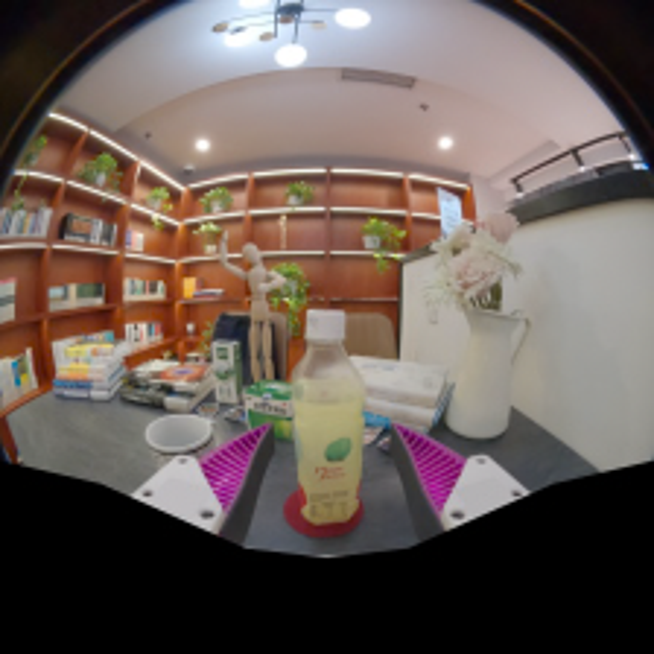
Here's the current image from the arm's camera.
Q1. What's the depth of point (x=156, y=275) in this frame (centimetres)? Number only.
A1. 218.9

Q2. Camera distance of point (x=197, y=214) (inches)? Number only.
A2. 94.2

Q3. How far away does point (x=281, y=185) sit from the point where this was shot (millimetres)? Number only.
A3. 2350

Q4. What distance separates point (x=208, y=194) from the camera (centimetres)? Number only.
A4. 214.0

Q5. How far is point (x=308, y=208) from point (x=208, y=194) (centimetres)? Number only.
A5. 106.3

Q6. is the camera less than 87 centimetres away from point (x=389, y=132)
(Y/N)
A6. N

